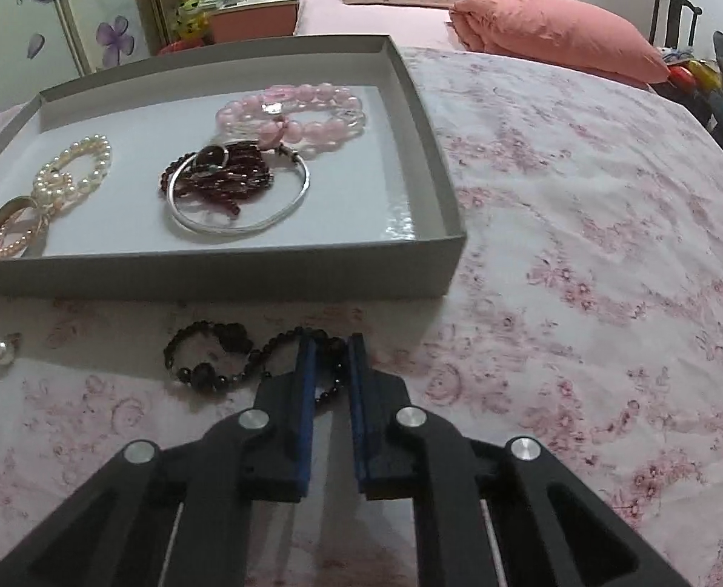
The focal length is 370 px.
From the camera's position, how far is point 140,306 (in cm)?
13.9

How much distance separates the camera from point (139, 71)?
0.224 meters

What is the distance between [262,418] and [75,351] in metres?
0.111

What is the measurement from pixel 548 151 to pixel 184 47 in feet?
6.627

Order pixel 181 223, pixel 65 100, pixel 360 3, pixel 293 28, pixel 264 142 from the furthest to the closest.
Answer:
pixel 293 28 → pixel 360 3 → pixel 65 100 → pixel 264 142 → pixel 181 223

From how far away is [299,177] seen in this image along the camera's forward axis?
183mm

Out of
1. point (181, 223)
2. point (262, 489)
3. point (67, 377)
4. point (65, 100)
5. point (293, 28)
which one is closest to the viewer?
point (262, 489)

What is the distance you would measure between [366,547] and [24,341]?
0.173 m

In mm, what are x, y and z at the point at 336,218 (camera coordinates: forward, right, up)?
(168, -11, 34)

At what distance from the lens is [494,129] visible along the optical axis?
0.217 m

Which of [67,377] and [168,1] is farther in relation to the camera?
[168,1]

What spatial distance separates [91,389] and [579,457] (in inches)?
7.37

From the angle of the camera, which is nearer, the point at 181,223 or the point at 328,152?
the point at 181,223

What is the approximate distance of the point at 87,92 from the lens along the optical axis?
0.224 meters

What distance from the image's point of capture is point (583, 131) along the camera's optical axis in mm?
228

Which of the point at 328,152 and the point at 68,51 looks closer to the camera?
the point at 328,152

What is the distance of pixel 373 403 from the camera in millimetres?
90

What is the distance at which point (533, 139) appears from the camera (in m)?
0.214

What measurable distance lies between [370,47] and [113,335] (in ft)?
0.832

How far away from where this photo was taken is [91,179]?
6.98 inches

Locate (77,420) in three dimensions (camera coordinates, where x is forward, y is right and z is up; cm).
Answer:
(11.0, -11.0, -5.4)

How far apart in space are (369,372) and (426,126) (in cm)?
12.1

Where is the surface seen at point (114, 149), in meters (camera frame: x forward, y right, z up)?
(0.202, -0.169, 0.097)
